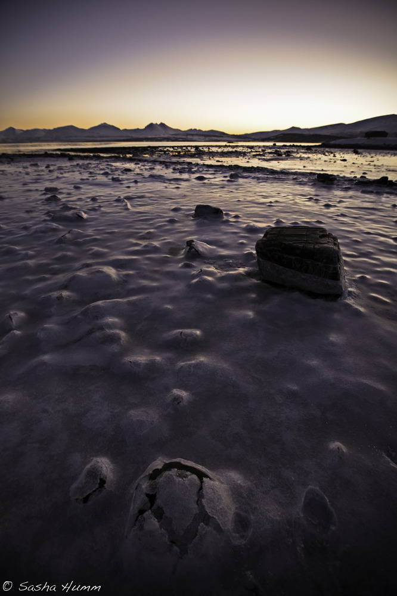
[INFO] less depth (the small rock at (92, 480) vs the partially buried rock at (301, 259)): The small rock
[INFO] estimated width of the ice mound at (181, 527): 310 millimetres
[INFO] camera-to-ice mound at (181, 527) distance: 721 millimetres
